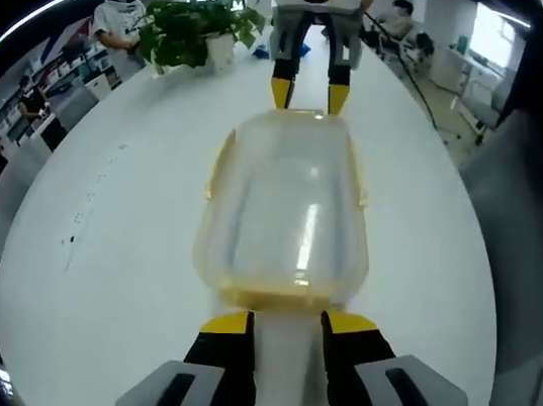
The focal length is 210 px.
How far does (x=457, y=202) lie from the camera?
0.207m

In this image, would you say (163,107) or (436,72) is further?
(436,72)

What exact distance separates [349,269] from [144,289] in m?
0.205

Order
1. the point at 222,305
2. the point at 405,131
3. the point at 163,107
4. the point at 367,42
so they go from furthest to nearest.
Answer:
1. the point at 367,42
2. the point at 163,107
3. the point at 405,131
4. the point at 222,305

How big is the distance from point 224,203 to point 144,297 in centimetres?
13.5

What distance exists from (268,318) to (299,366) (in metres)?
0.049

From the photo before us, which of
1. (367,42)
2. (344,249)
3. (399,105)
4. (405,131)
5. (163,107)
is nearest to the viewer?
(344,249)

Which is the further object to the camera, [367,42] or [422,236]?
[367,42]

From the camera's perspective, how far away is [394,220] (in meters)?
0.203

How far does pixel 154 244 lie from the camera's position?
21.0 centimetres

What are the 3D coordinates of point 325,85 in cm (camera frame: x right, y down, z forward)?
(11.3, -26.0, 40.9)

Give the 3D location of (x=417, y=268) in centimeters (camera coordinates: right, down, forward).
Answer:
(14.3, 6.4, 16.8)

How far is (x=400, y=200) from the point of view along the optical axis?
218 mm

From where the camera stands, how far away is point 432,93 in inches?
81.19

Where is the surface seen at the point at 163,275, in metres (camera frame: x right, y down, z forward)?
(-0.111, 0.071, 0.188)

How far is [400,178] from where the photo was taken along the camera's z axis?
0.778ft

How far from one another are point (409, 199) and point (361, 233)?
8.4cm

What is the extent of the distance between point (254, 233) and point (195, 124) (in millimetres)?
250

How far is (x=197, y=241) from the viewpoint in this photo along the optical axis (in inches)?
8.20

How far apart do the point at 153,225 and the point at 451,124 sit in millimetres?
2651

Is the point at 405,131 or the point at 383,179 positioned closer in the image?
the point at 383,179

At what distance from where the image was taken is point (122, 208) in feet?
0.812

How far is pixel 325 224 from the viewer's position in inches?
8.13
